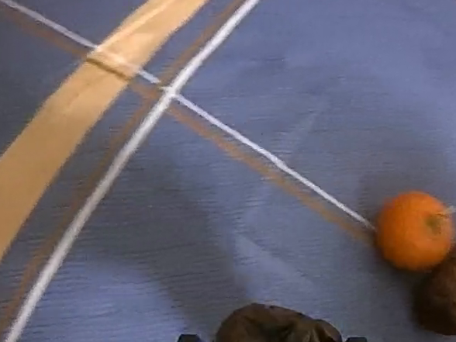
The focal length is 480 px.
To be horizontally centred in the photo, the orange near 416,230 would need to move left.
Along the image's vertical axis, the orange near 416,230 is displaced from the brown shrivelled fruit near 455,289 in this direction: up.
